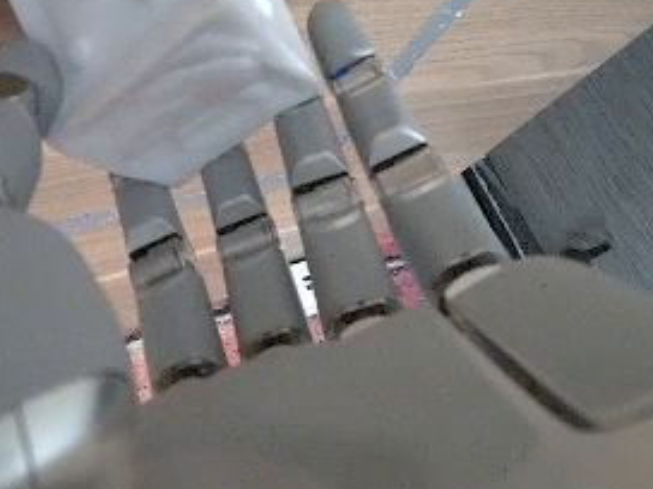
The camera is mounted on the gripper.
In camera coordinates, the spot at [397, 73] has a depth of 0.244 m.
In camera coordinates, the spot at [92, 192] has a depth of 0.200 m.
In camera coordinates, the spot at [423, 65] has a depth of 0.251 m.
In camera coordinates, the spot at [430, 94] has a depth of 0.283 m.
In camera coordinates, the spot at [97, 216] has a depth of 0.217 m.
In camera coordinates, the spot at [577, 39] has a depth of 0.316 m.
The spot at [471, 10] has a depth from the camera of 0.231 m.
